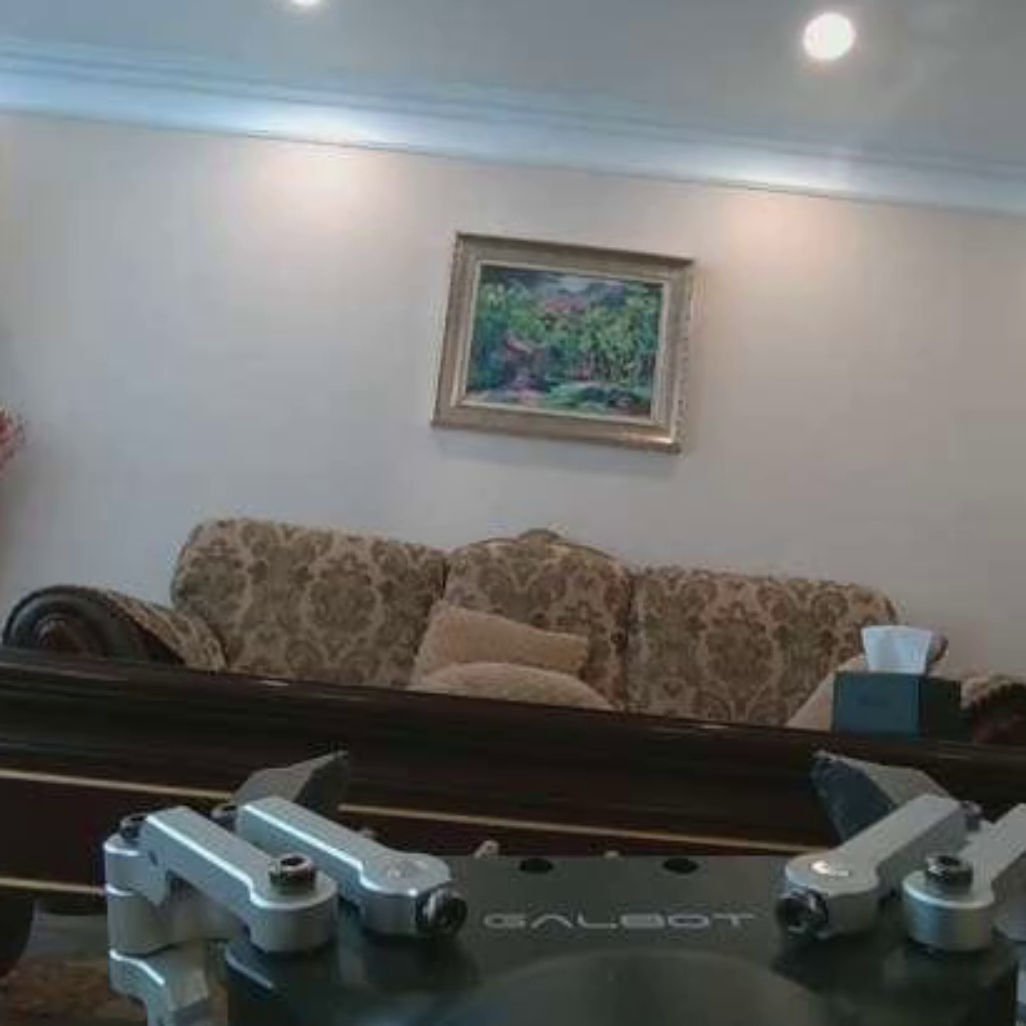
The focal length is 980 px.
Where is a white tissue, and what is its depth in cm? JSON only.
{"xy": [894, 651], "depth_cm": 131.7}
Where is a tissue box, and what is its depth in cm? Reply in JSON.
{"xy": [894, 704], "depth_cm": 123.4}
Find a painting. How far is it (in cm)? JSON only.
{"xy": [566, 334], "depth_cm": 318.8}
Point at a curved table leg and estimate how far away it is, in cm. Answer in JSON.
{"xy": [1, 934], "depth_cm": 150.9}
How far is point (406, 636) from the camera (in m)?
2.692
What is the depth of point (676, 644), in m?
2.707
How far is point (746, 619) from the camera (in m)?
2.730
